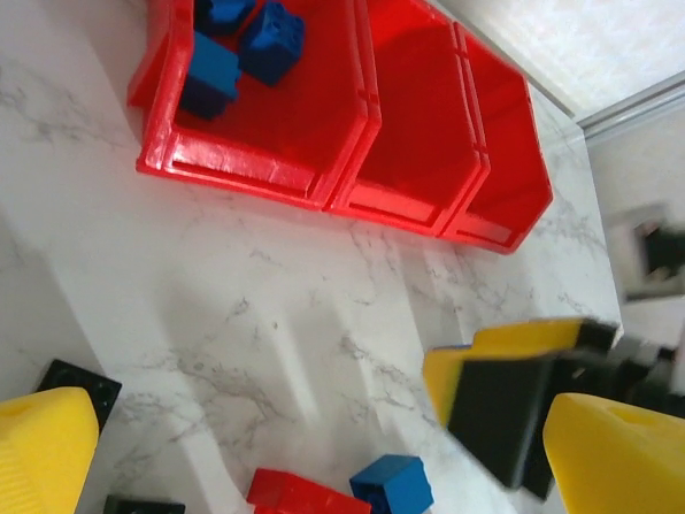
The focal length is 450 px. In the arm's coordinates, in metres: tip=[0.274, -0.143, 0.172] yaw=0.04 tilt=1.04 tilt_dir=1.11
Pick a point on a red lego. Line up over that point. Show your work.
Red lego: pixel (306, 504)
Where the gripper would land: (106, 421)
Offset right in the image ≈ 0.098 m
Offset up in the image ≈ -0.039 m
Image right, in the arm's axes = (cos(yaw), sin(yaw)) = (cos(0.04), sin(0.04)) = (0.999, 0.040)
Image up, in the arm's axes = (-sin(yaw), cos(yaw)) = (-0.040, 0.999)
Move = offset right × image right + offset up × image up = 0.098 × (0.999, 0.040) + (-0.039) × (-0.040, 0.999) = (0.099, -0.035) m
Goal = tip + move = (0.274, -0.143) + (0.099, -0.035) = (0.373, -0.178) m
Length of the move = √(0.099² + (-0.035)²) = 0.105 m
Already lined up (within 0.02 m)? 0.105 ≥ 0.02, so no
